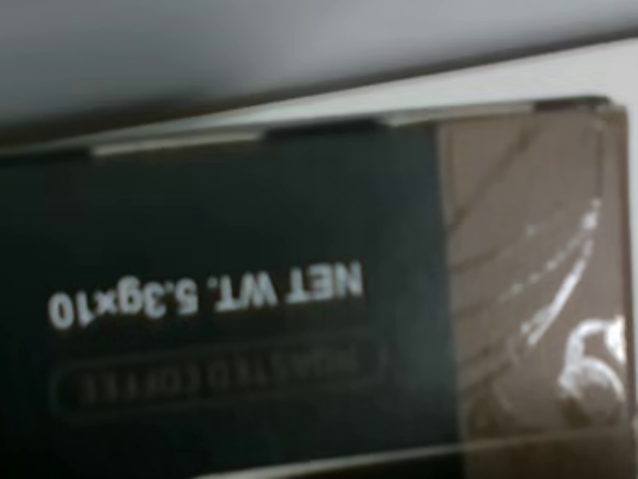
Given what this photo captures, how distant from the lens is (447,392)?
0.08 metres

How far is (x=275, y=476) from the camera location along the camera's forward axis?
0.08 meters

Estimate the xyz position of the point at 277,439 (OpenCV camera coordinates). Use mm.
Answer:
(-3, 15, 82)

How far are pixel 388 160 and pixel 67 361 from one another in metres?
0.03

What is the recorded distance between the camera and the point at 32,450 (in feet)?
0.26

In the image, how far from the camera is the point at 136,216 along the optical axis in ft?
0.26

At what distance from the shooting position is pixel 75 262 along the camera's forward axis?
0.08 meters

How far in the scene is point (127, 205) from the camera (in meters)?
0.08

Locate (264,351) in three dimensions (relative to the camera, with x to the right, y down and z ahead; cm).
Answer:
(-0.4, 0.8, 8.2)

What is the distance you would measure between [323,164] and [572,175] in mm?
19

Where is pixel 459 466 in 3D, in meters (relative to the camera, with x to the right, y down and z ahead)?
(0.011, 0.017, 0.084)

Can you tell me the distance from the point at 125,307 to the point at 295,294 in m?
0.01

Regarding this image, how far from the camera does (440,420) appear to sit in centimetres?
8.4

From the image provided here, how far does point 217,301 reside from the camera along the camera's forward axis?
0.266ft

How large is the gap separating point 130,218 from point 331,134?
15 millimetres

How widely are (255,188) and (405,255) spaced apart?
12 mm

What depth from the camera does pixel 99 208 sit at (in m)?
0.08
